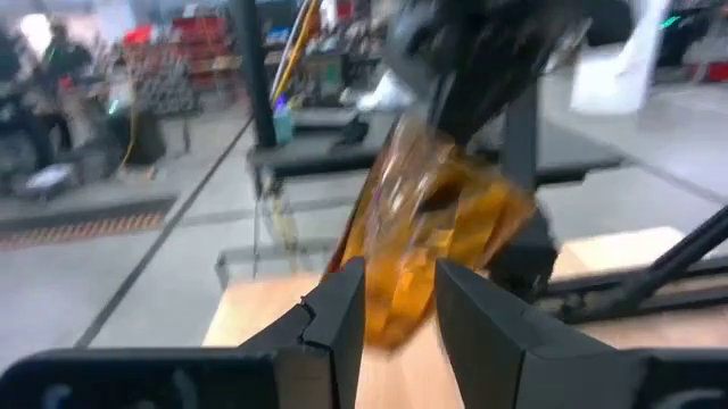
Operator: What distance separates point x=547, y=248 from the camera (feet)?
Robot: I'd estimate 1.3 feet.
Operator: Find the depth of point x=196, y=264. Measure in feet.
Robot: The camera is 7.1 feet from point x=196, y=264.
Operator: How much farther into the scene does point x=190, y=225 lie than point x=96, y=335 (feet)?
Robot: That's about 2.9 feet.
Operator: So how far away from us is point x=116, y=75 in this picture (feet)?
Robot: Around 12.5 feet.
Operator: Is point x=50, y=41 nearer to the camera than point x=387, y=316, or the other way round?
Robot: Point x=387, y=316.
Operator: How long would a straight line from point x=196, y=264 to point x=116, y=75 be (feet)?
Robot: About 9.5 feet apart.
